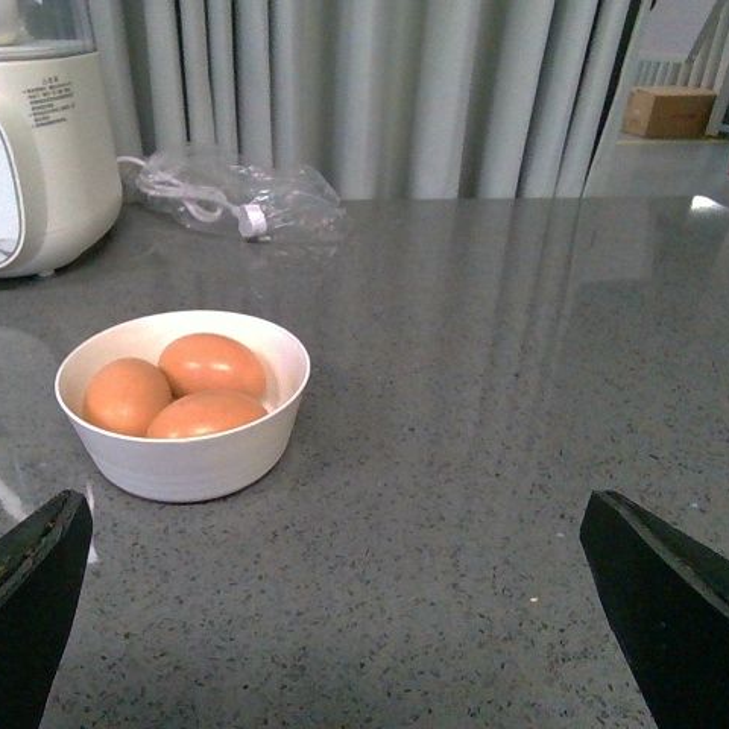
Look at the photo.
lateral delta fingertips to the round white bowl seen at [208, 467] About 0.036 meters to the left, I think.
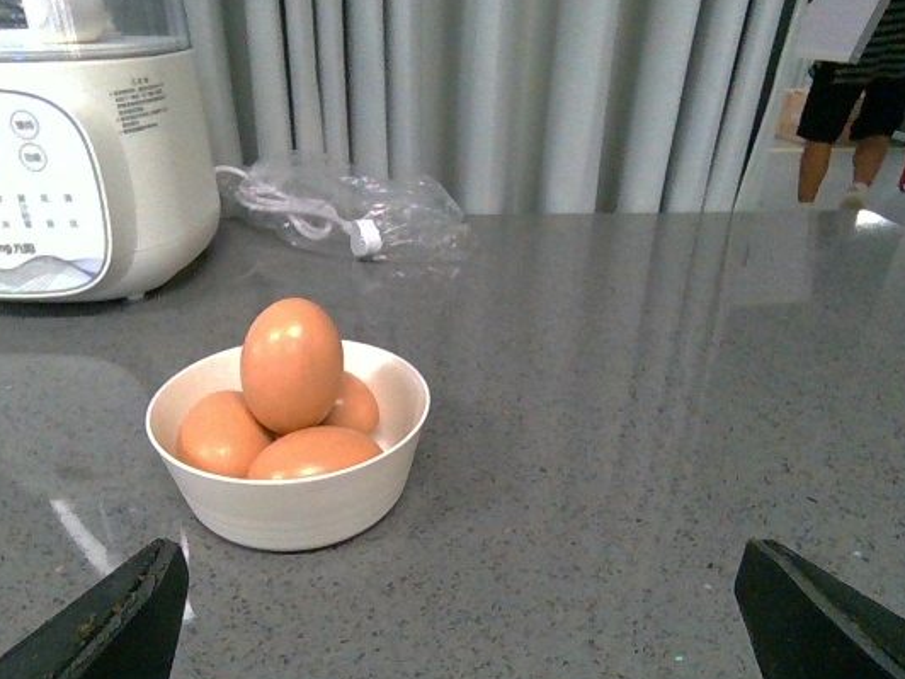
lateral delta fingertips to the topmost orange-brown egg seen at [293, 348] About 0.048 meters to the left, I think.
